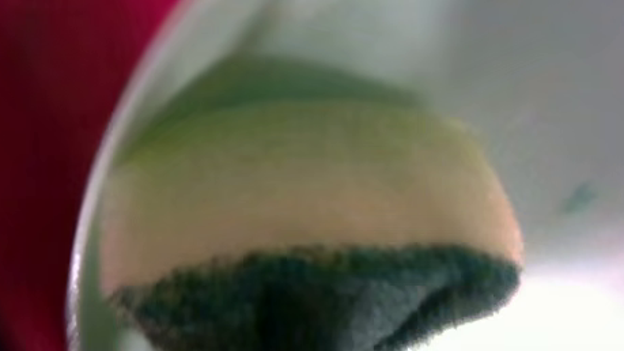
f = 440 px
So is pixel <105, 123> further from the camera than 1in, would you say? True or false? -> true
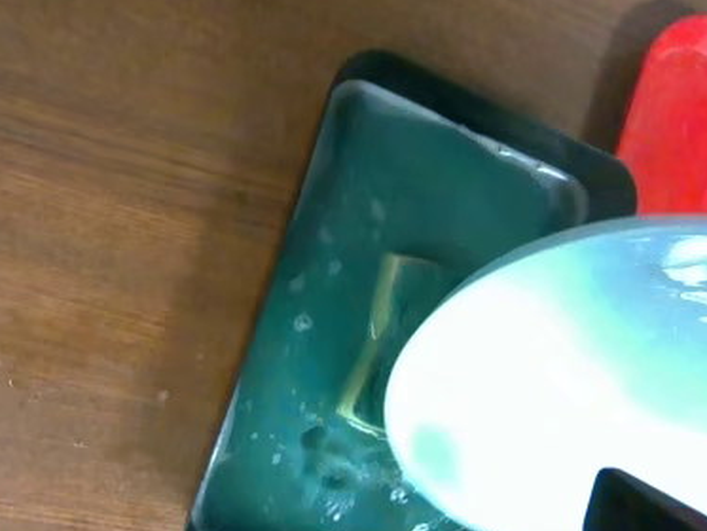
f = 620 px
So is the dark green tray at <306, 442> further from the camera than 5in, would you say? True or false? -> true
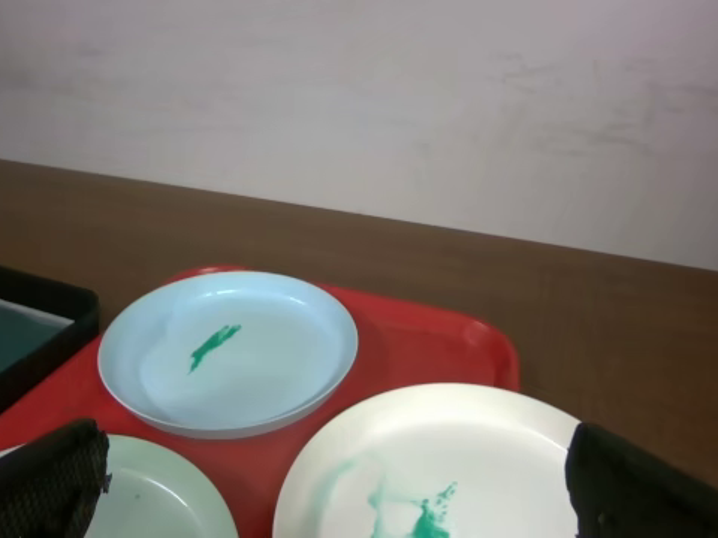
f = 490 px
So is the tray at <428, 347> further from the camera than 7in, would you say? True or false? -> true
